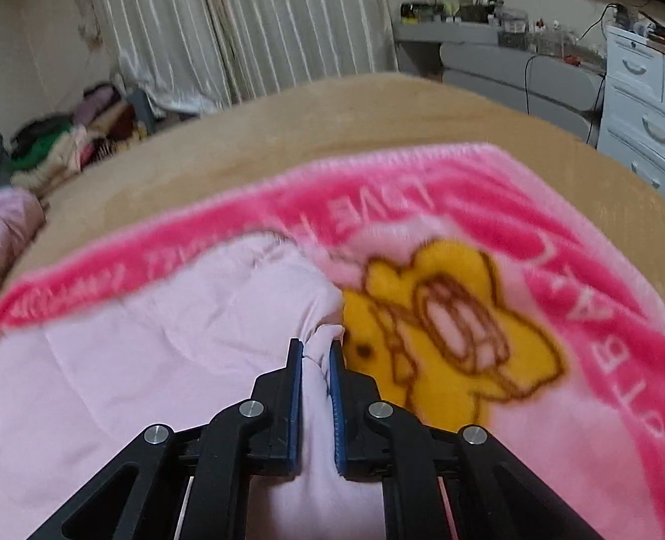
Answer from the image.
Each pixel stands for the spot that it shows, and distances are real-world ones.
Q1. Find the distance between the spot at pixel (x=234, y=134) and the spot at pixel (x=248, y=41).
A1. Looks like 165.2 cm.

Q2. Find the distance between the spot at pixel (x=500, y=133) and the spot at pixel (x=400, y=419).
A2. Looks like 56.9 cm.

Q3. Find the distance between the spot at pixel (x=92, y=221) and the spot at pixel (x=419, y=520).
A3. Looks like 81.8 cm.

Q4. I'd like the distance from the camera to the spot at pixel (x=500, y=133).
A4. Maybe 46.6 cm.

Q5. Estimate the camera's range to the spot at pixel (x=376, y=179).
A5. That's 36.3 cm.

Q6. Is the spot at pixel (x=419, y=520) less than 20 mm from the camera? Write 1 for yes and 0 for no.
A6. 0

